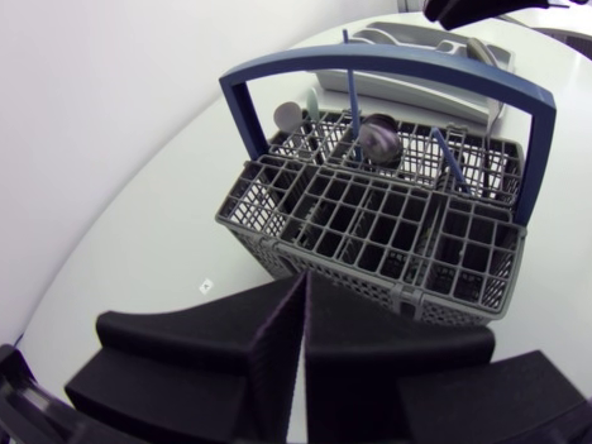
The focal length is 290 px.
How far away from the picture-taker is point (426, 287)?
0.149 m

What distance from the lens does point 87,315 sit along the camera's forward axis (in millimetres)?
376

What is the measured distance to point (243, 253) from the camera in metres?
0.351

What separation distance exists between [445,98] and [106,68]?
0.619 meters

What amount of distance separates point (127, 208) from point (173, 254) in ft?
0.678

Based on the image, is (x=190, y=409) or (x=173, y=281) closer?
(x=190, y=409)

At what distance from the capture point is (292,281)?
0.094 meters

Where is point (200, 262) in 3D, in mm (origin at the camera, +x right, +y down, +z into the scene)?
(-127, 55, 364)

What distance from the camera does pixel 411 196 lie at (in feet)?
0.581

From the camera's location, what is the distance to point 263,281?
31.9 centimetres

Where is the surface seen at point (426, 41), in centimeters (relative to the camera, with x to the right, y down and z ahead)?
(29.2, -41.1, 50.8)

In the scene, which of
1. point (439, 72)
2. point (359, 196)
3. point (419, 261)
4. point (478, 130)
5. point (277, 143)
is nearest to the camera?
point (439, 72)

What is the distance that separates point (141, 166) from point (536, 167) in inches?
26.78

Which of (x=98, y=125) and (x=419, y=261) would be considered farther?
(x=98, y=125)

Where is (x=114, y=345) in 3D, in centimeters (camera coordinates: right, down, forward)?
(-3.3, 2.3, 4.1)

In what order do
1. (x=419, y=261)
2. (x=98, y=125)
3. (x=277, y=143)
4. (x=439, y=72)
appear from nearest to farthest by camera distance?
(x=439, y=72) < (x=419, y=261) < (x=277, y=143) < (x=98, y=125)

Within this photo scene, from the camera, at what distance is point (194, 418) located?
33mm

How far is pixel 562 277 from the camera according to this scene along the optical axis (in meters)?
0.200

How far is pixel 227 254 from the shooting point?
0.359 metres

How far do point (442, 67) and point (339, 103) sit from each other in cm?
40.0

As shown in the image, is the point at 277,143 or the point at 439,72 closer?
the point at 439,72

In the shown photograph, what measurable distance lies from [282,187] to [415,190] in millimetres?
108

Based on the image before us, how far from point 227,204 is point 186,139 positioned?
0.416 meters
